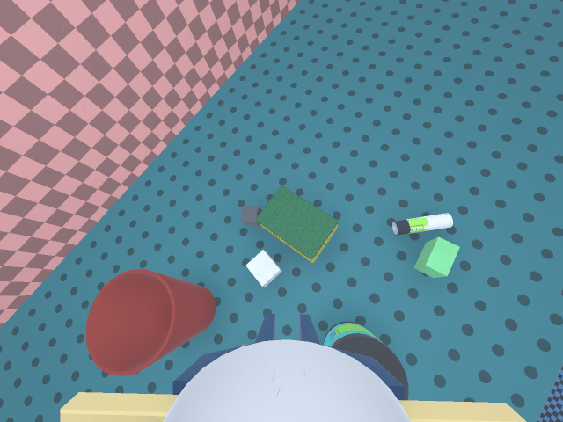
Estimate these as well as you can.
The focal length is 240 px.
Q: How far does the camera sit from the surface at (x=400, y=169)? In meters, please. No need to be exact.
A: 0.33
Q: how much further is the surface at (x=537, y=61) than the battery seen at (x=422, y=223) from the cam
In meters, please. No need to be exact.
A: 0.06
Q: What's the camera's distance to the cup seen at (x=144, y=319)? In meters, please. No need to be exact.
A: 0.27
Q: Can you estimate how far the cup seen at (x=144, y=319) is from the sponge seen at (x=297, y=223)? In meters, please. No need to be exact.
A: 0.21
Q: Identify whichever of the surface at (x=274, y=200) and the surface at (x=42, y=147) lies farther from the camera.
A: surface at (x=42, y=147)
